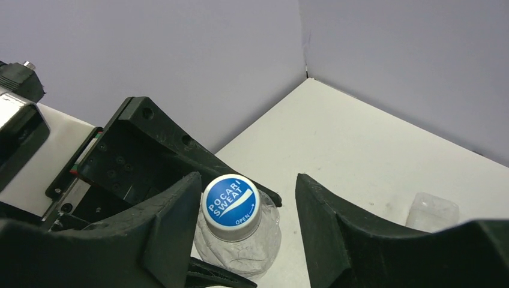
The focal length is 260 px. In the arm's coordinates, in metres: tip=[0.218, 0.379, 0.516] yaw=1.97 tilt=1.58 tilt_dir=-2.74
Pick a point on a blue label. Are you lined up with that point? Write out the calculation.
Blue label: at (230, 197)
Where the gripper would land if lowered vertically: (259, 201)
Offset right in the image ≈ -0.006 m
Offset up in the image ≈ -0.019 m
Image right, in the arm's axes = (cos(yaw), sin(yaw)) = (cos(1.97), sin(1.97)) = (-0.389, 0.921)
Image up, in the arm's axes = (-sin(yaw), cos(yaw)) = (-0.921, -0.389)
Move = offset right × image right + offset up × image up = -0.006 × (-0.389, 0.921) + (-0.019) × (-0.921, -0.389) = (0.020, 0.002) m
New position = tip + move = (0.218, 0.379) + (0.020, 0.002) = (0.238, 0.381) m
Length of the move = √(0.020² + 0.002²) = 0.02010 m
Lined up (within 0.02 m)? 0.02010 ≥ 0.02, so no
